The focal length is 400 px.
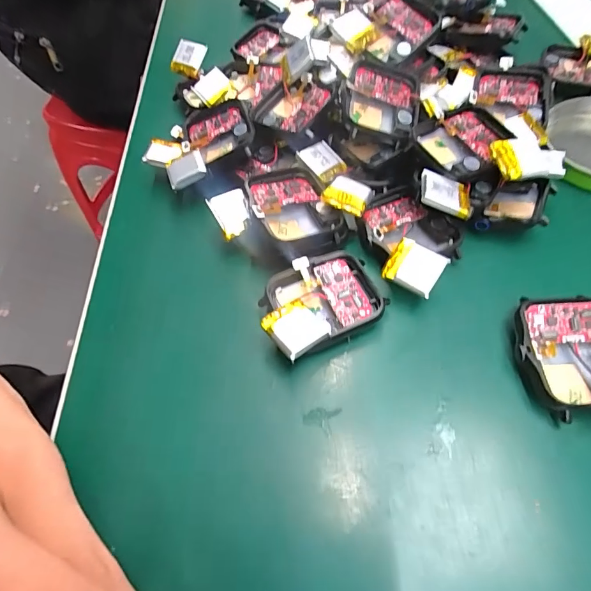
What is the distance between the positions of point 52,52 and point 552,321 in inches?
25.84

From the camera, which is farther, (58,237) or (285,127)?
(58,237)

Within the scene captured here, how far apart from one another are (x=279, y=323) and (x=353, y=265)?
4.5 centimetres

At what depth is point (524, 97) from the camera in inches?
8.49

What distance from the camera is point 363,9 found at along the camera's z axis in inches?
8.52

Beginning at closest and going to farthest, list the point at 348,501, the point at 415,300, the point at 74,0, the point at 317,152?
the point at 348,501, the point at 415,300, the point at 317,152, the point at 74,0

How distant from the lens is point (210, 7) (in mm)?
617

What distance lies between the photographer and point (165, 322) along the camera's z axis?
0.18 m

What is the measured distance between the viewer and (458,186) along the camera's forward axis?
0.579ft

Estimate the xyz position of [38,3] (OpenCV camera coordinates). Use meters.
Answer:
(-0.303, -0.345, 0.477)

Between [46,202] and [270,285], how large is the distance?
1.33 meters

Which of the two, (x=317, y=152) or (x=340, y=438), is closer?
(x=340, y=438)

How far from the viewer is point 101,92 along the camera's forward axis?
56.8cm

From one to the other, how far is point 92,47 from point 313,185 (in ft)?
1.59

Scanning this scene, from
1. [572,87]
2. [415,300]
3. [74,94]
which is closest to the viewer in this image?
[415,300]

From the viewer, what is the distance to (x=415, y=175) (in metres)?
0.19

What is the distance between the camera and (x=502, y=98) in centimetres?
21.4

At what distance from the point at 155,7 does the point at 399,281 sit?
0.61 meters

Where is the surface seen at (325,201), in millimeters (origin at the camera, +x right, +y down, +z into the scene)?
(13, -42, 180)

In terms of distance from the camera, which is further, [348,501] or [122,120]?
[122,120]

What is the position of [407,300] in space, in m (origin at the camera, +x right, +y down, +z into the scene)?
(0.048, 0.002, 0.173)

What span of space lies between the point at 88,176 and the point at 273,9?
3.842ft

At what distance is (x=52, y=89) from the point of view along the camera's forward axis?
0.60m
